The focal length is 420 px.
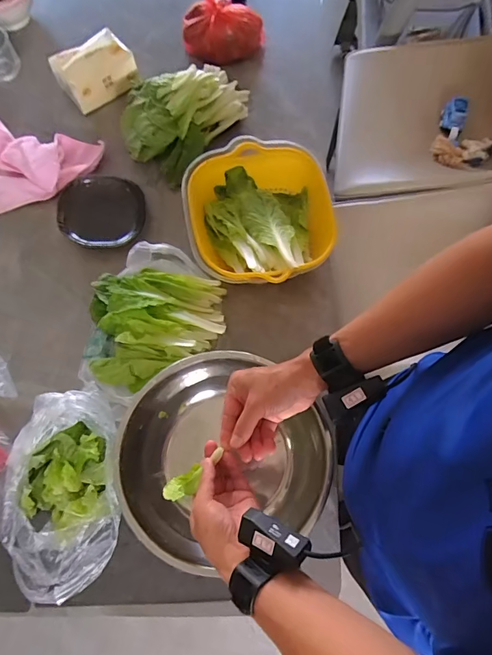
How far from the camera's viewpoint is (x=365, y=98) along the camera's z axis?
1464 millimetres

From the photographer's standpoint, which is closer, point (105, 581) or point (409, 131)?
point (105, 581)

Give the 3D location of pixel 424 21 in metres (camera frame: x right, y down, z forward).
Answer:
(0.657, -1.101, 1.615)

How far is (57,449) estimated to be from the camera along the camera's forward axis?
604 mm

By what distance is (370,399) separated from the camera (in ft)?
1.481

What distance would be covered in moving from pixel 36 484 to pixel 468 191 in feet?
3.780

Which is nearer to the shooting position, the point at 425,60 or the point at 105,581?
the point at 105,581

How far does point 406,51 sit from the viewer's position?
1298 mm

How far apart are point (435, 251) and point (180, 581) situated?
0.929 m

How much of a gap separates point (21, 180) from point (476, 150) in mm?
1133

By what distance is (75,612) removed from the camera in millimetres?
576

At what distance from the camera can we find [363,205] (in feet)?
3.666

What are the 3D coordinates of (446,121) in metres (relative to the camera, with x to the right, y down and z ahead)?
(0.587, -0.590, 1.258)

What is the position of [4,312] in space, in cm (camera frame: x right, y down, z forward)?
(-42.2, -2.0, 75.3)

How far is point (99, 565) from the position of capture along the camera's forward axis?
1.871 feet

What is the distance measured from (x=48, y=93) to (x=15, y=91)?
7.5 cm

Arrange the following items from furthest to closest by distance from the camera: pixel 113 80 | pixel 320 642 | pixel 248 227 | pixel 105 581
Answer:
pixel 113 80, pixel 248 227, pixel 105 581, pixel 320 642

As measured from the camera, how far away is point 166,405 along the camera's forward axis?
2.132ft

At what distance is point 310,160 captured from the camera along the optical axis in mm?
721

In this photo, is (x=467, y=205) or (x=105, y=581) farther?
(x=467, y=205)

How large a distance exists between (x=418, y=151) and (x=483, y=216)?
714 mm

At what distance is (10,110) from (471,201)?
1.053 meters

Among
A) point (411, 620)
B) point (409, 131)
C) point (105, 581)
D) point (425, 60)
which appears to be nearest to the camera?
point (411, 620)
